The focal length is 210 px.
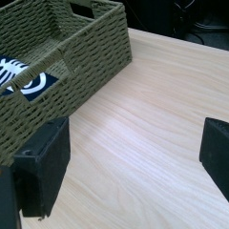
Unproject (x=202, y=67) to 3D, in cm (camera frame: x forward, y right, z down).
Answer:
(39.9, 17.1, -9.1)

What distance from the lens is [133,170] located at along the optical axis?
29.1 cm

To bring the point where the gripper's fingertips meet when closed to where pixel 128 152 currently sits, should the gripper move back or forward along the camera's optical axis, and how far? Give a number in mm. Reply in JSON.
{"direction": "forward", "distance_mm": 198}

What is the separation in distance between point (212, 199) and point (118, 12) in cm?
32.6

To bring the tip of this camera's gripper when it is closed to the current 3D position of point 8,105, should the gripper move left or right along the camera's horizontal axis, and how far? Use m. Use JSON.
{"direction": "left", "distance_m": 0.152}

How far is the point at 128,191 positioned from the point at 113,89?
200 mm

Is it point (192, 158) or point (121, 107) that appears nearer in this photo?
point (192, 158)

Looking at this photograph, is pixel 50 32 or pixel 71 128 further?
pixel 50 32

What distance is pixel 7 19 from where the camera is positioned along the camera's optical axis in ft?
1.529

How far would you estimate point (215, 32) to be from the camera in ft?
5.292

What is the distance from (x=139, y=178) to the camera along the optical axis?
282mm

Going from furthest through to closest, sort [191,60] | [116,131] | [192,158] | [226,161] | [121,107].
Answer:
[191,60], [121,107], [116,131], [192,158], [226,161]

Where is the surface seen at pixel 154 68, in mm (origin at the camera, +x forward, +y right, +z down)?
(422, 81, -94)

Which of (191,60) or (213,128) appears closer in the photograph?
(213,128)

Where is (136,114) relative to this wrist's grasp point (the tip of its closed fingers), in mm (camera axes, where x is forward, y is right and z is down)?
(242, 29, -7)

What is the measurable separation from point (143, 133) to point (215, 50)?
249 millimetres

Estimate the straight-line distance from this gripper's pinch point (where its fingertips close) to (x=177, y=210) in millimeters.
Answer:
187

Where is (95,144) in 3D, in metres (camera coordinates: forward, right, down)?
(0.330, -0.029, 0.048)

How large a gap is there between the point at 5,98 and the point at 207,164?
0.262 m

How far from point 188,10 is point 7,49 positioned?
56.38 inches

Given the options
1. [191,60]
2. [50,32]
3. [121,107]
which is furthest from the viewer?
[50,32]

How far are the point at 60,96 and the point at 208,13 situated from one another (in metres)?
1.845

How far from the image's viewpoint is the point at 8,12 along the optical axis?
46.2cm

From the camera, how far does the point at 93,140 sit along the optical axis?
0.335m

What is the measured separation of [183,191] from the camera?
0.859 ft

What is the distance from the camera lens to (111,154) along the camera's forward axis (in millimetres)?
314

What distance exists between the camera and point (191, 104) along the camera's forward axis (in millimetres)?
347
